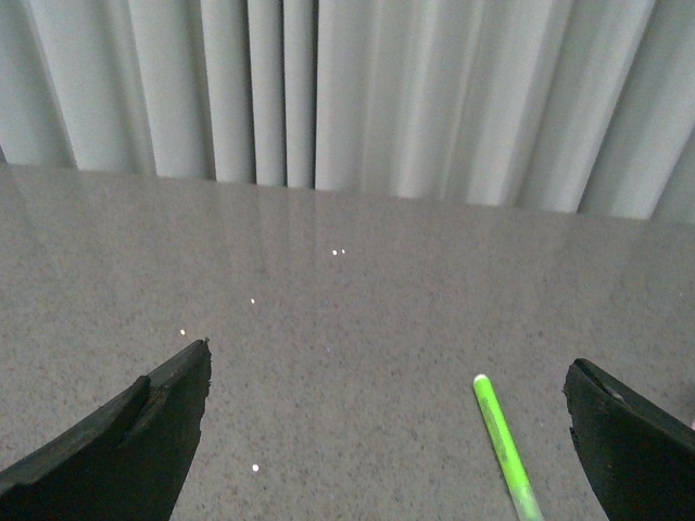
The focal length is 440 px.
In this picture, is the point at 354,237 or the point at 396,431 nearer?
the point at 396,431

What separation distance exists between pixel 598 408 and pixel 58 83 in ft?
2.635

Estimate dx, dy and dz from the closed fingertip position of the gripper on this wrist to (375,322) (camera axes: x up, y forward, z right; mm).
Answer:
(-36, 341, 20)

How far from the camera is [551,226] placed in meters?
0.641

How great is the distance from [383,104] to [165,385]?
2.058ft

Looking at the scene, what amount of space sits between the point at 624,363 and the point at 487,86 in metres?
0.416

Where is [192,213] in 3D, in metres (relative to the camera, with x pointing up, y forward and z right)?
(0.078, 0.628, -0.224)

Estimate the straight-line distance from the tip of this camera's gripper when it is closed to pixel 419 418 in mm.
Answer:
270

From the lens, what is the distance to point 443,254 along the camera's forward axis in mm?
558

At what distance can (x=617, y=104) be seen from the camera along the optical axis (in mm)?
613

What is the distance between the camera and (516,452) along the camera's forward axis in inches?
12.54

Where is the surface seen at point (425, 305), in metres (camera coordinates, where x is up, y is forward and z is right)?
(-0.042, 0.470, 0.085)

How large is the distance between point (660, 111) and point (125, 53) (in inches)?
30.81

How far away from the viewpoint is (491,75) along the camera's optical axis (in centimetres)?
61.2

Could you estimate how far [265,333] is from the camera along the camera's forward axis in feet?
1.384

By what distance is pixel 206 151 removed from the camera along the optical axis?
2.345ft

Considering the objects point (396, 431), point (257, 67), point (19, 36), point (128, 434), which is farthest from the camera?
point (19, 36)

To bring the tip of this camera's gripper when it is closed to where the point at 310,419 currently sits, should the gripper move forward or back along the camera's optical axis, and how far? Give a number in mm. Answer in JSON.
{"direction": "forward", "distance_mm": 240}

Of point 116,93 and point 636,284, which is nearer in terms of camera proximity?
point 636,284

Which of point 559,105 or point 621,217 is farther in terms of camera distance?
point 621,217

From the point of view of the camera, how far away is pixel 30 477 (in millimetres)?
59

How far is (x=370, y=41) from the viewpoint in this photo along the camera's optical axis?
0.596m

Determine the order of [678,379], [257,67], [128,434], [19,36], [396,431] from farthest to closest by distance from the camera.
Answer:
[19,36] → [257,67] → [678,379] → [396,431] → [128,434]

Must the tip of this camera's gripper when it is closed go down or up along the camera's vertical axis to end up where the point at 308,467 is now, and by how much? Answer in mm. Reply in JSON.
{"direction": "down", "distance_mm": 122}

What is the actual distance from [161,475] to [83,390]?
0.339 m

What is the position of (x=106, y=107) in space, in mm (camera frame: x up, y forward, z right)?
(255, 691, -386)

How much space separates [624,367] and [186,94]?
2.187 ft
